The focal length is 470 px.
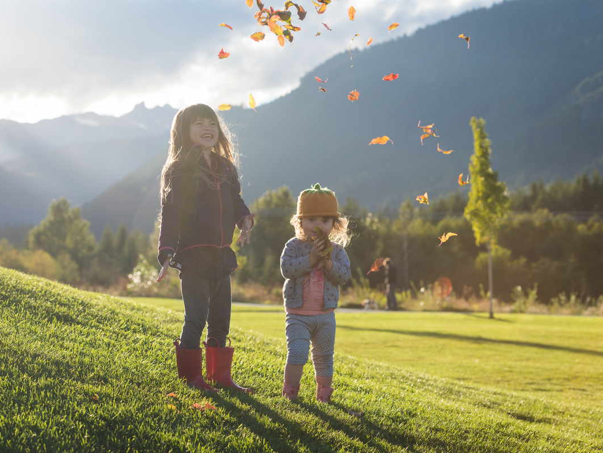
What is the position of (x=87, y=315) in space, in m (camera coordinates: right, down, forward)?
(-2.15, 0.89, 4.80)

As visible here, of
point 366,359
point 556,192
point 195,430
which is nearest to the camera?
point 195,430

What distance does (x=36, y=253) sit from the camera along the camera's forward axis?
49487 mm

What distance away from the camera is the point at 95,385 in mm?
2931

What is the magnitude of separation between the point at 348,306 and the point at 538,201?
54.9 metres

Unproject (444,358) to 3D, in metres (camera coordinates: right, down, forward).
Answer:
(2.79, 2.57, 9.15)

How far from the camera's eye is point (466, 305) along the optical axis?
23238 millimetres

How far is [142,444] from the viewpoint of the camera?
7.58 ft

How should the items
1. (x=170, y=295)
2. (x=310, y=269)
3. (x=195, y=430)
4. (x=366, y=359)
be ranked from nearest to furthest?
(x=195, y=430) < (x=310, y=269) < (x=366, y=359) < (x=170, y=295)

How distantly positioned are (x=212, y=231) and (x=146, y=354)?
1.28 meters

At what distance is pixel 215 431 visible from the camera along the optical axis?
254cm

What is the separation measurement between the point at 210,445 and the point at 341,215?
1910 millimetres

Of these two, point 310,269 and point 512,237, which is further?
point 512,237

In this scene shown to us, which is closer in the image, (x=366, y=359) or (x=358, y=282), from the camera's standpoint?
(x=366, y=359)

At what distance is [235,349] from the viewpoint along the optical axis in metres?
4.98

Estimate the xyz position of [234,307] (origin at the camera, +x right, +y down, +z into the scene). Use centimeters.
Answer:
(-283, 344, 2006)

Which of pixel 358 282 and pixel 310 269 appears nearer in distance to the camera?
pixel 310 269

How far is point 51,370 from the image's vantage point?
305 centimetres

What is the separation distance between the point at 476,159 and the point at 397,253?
35.6m

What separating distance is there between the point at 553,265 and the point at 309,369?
4965 cm

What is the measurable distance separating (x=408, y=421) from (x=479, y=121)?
1623 cm

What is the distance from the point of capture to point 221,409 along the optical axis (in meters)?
2.85

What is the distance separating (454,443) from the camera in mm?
3060
